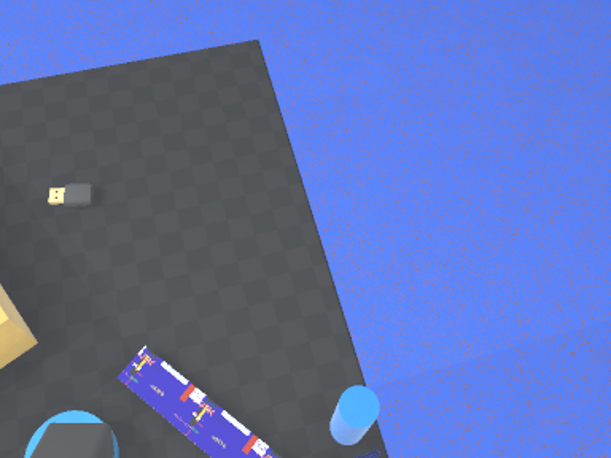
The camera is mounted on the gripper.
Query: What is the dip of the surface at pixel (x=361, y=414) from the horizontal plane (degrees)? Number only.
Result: 0
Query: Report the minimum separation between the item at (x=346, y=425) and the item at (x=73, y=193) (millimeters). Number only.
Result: 245
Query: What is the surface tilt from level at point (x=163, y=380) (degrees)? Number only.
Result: 0
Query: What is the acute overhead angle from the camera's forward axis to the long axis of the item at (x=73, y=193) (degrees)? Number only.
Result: 80
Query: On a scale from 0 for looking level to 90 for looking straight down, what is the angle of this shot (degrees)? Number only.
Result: 64
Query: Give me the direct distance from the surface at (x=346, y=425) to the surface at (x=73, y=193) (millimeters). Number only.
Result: 277
